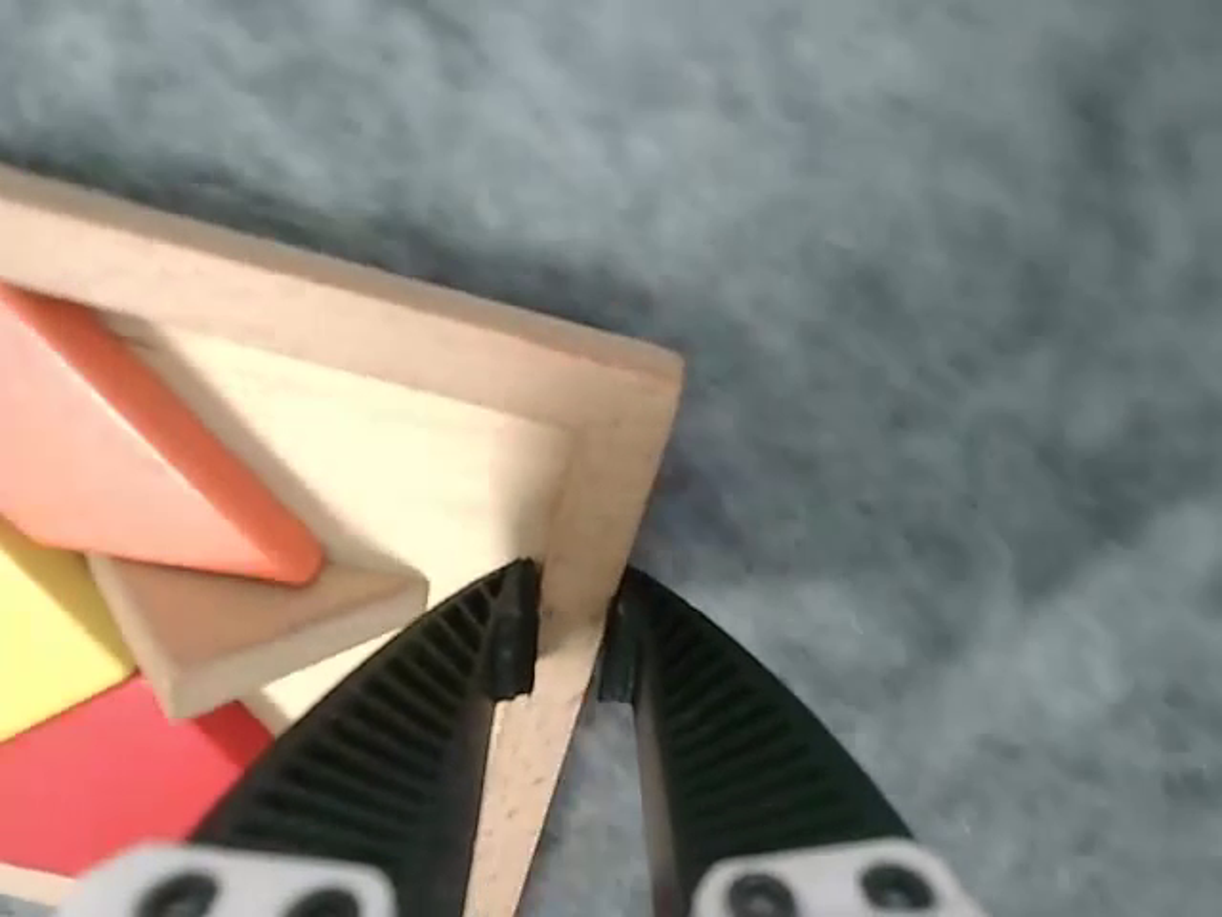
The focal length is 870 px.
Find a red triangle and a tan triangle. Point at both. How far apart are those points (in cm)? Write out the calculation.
Red triangle: at (111, 469), depth: about 10.8 cm
Tan triangle: at (210, 635), depth: about 10.8 cm
Gap across the image: about 2.4 cm
Depth gap = 10.8 - 10.8 = 0.0 cm
Total distance = sqrt(gap across the image^2 + depth gap^2) = sqrt(2.4^2 + 0.0^2) = 2.4 cm
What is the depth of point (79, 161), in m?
0.10
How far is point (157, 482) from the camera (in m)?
0.11
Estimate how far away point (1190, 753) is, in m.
0.14
